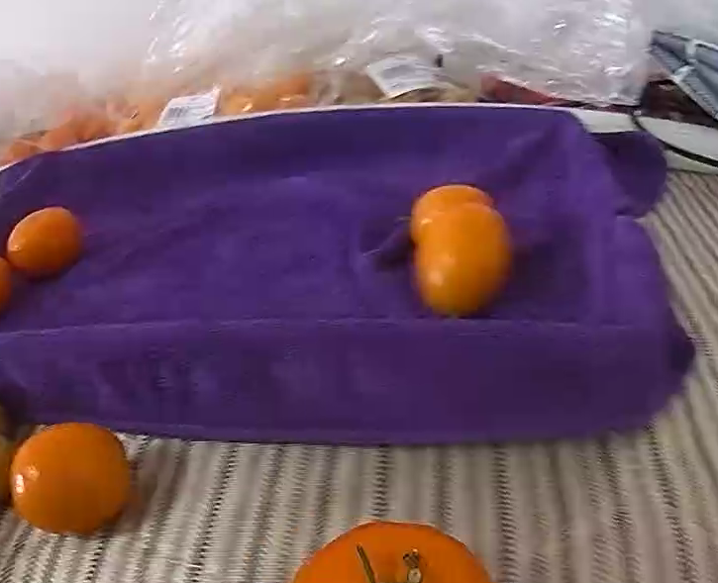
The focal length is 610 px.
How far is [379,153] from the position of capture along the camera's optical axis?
32.7 cm

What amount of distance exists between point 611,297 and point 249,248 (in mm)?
157

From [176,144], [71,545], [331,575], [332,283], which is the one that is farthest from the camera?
[176,144]

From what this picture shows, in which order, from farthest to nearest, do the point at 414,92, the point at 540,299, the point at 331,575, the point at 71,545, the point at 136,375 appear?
the point at 414,92, the point at 540,299, the point at 136,375, the point at 71,545, the point at 331,575

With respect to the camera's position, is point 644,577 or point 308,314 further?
point 308,314

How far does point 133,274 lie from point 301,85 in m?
0.219

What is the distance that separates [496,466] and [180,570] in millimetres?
91

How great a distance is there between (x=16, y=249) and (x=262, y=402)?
7.51 inches

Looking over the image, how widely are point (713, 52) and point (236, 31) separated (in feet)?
1.118

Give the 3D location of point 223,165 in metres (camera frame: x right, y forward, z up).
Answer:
(-0.078, 0.345, 0.075)

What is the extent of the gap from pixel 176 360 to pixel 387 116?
0.684ft

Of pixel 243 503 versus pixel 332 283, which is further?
pixel 332 283

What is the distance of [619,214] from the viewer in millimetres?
208

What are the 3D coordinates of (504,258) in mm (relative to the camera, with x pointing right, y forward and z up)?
(48, 200, 12)

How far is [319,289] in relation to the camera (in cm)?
23.4

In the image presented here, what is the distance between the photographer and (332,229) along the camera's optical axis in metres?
0.270

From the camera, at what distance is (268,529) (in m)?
0.151

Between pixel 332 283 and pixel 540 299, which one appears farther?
pixel 332 283

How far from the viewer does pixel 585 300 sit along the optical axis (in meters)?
0.195

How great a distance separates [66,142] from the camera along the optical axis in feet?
1.486

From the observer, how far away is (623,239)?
0.627 ft

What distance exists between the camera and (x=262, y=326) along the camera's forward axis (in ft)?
0.536

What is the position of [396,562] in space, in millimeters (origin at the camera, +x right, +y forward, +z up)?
(6, 98, -46)
